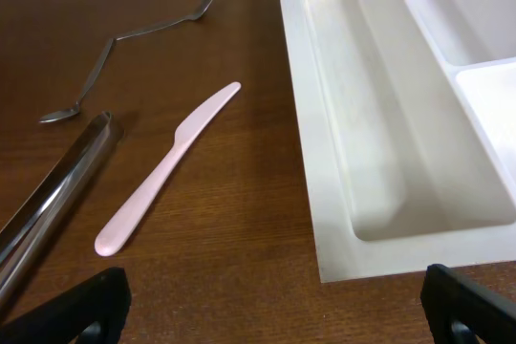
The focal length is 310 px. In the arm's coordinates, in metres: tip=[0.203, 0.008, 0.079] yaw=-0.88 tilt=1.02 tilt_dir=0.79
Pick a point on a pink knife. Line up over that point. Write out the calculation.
Pink knife: pixel (118, 228)
Spot straight below the gripper: (302, 320)
Offset right in the picture: about -0.128 m
Offset up in the picture: about 0.060 m
Picture right, in the arm's axes = (cos(yaw), sin(yaw)) = (cos(-0.88), sin(-0.88)) = (0.637, -0.771)
Picture up, in the arm's axes = (-sin(yaw), cos(yaw)) = (0.771, 0.637)
Move = offset right * picture right + offset up * picture up = -0.128 * (0.637, -0.771) + 0.060 * (0.771, 0.637) = (-0.035, 0.137) m
Goal = tip + move = (0.203, 0.008) + (-0.035, 0.137) = (0.168, 0.145) m
Length of the move = sqrt((-0.035)^2 + 0.137^2) = 0.141 m
Already lined up (within 0.02 m)? 0.141 >= 0.02, so no
